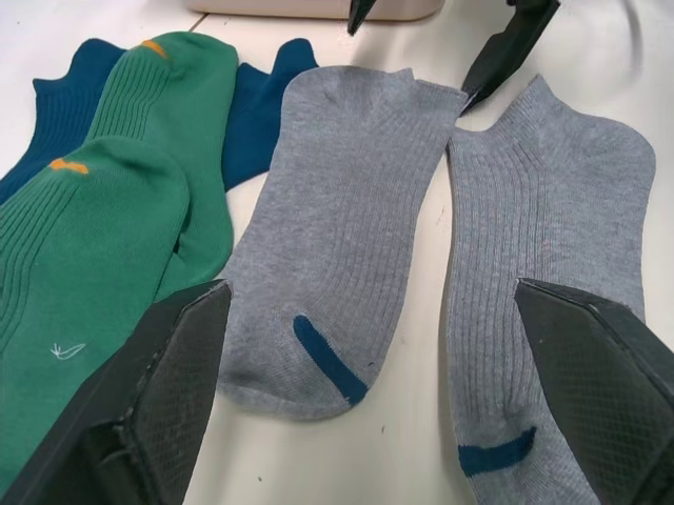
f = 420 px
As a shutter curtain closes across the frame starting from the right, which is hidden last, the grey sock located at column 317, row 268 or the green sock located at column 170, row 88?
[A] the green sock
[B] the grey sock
[A] the green sock
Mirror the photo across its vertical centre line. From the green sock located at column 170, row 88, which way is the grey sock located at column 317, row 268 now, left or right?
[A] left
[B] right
[A] left
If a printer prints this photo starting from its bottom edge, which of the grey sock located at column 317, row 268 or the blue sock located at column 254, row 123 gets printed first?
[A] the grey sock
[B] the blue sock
[A] the grey sock
